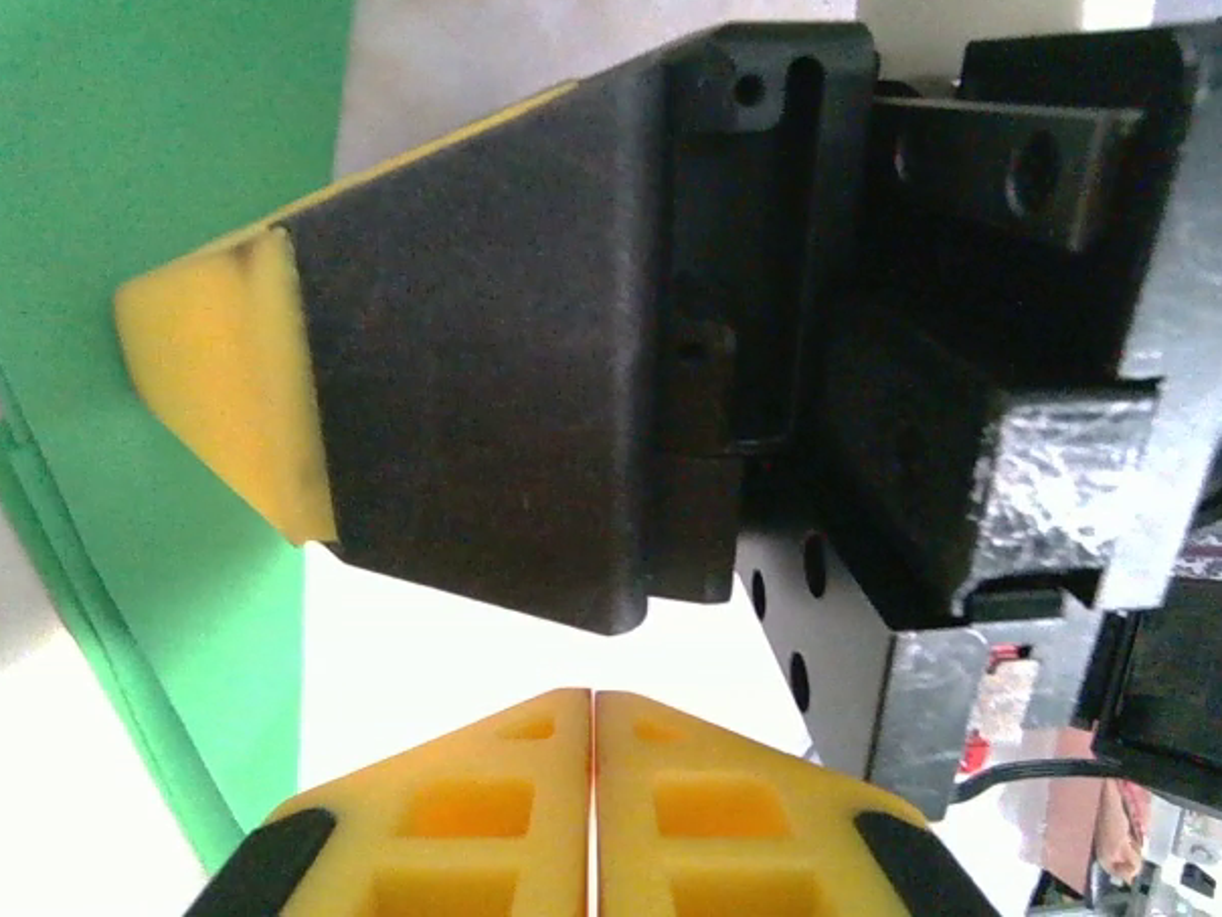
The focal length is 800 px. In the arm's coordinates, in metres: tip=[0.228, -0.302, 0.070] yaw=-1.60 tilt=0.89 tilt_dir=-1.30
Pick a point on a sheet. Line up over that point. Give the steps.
Sheet: pixel (138, 171)
Spot straight below the gripper: (330, 597)
Offset right in the image ≈ -0.022 m
Offset up in the image ≈ 0.064 m
Image right, in the arm's axes = (cos(yaw), sin(yaw)) = (cos(-1.60), sin(-1.60)) = (-0.029, -1.000)
Image up, in the arm's axes = (-sin(yaw), cos(yaw)) = (1.000, -0.029)
Move = offset right * image right + offset up * image up = -0.022 * (-0.029, -1.000) + 0.064 * (1.000, -0.029) = (0.065, 0.020) m
Goal = tip + move = (0.228, -0.302) + (0.065, 0.020) = (0.293, -0.282) m
Distance to move = sqrt(0.065^2 + 0.020^2) = 0.068 m
Lined up before the move (within 0.02 m)? 0.068 >= 0.02, so no
